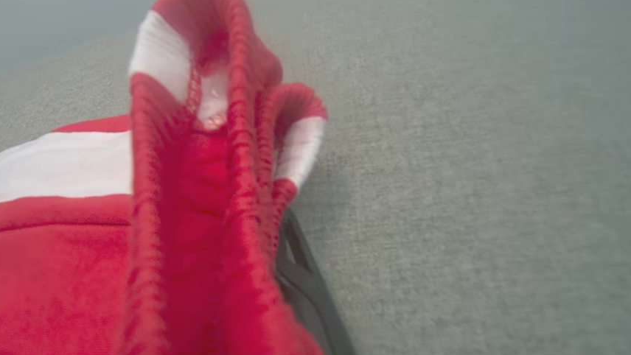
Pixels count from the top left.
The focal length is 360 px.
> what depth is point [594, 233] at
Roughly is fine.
Close to 10 centimetres.
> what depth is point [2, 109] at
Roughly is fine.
Close to 22 centimetres.
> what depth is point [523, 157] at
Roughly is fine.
Close to 11 centimetres.
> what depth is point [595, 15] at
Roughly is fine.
Close to 15 centimetres.
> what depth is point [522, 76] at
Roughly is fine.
Close to 13 centimetres.
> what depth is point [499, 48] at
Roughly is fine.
Close to 15 centimetres.
